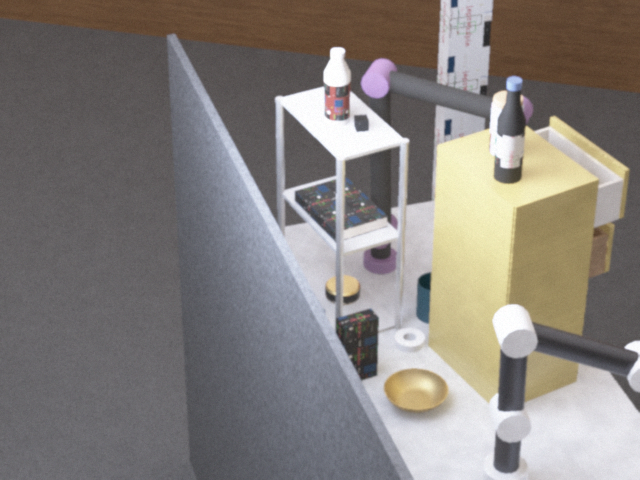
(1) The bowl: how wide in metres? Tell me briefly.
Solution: That'd be about 0.14 m.
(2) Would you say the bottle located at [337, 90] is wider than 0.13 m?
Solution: no
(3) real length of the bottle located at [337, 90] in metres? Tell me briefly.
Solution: My estimate is 0.18 m.
